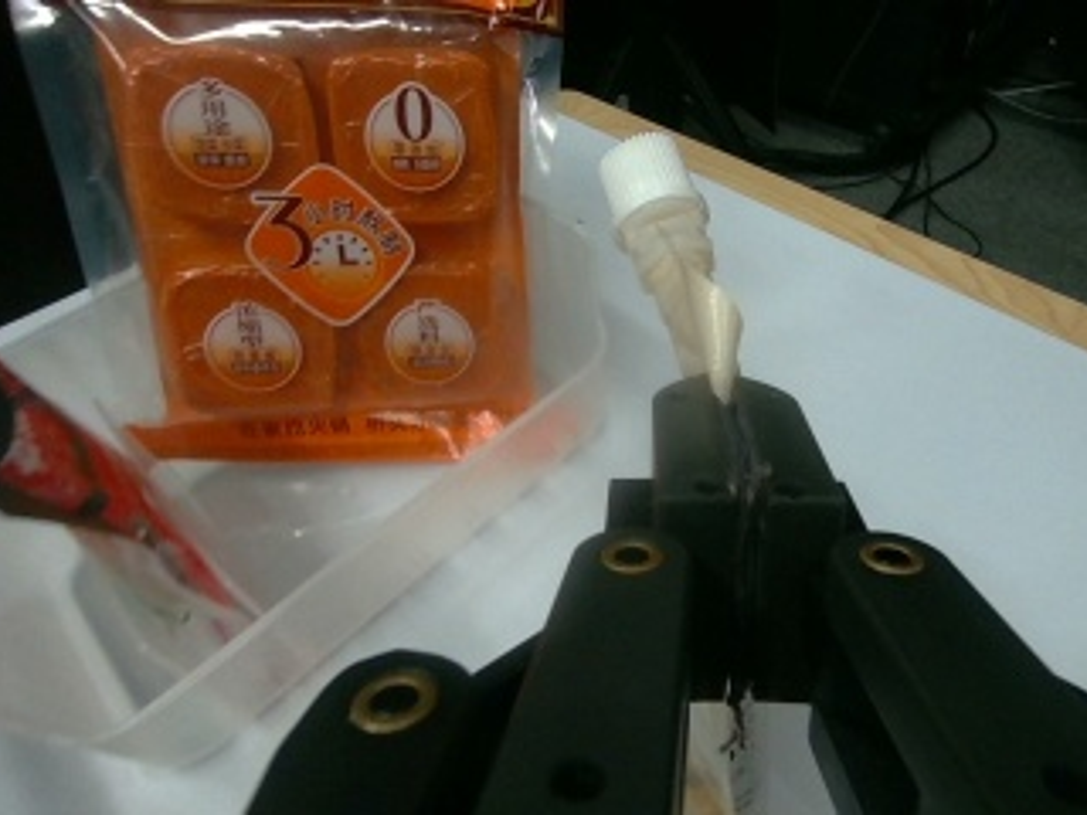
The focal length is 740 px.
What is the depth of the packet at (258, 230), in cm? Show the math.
Actual size ≈ 16.5 cm
Endpoints: (76, 230), (524, 230)
Size in pixels = 524 - 76 = 448 px
Depth = focal length * actual size / size in pixels = 740 * 16.5 / 448 = 27.3 cm
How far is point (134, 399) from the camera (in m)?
0.30
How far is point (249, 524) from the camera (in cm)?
31.5
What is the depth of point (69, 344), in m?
0.28
